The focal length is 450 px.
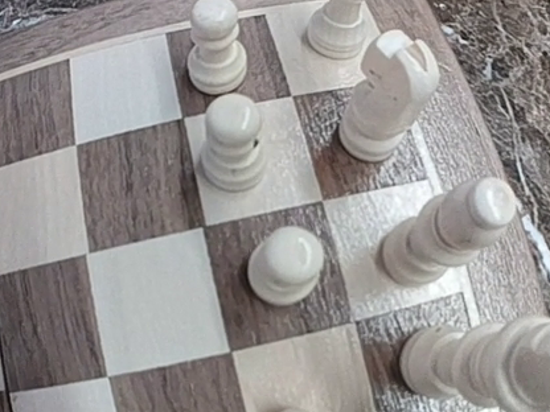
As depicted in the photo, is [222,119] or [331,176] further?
[331,176]

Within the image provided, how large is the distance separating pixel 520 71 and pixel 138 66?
14.3 centimetres

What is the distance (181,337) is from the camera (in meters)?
0.10

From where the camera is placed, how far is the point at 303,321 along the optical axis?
103mm

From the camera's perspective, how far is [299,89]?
122mm

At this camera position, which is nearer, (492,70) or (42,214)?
(42,214)

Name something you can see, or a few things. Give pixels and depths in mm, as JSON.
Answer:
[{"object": "board", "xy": [148, 303], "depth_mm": 102}]

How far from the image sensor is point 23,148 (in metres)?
0.11

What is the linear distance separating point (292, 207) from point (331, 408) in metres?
0.05

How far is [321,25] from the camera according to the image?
0.393 ft

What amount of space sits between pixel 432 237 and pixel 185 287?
5.7cm

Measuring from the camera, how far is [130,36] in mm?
125

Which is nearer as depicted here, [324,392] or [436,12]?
[324,392]

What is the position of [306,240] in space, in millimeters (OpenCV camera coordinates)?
(6, 6, 81)

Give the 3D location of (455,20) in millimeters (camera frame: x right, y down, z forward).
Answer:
(74, -76, 166)

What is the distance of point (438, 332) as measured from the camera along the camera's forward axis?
9.4 cm

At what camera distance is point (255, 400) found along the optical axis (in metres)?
0.10

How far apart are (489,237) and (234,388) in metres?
0.06
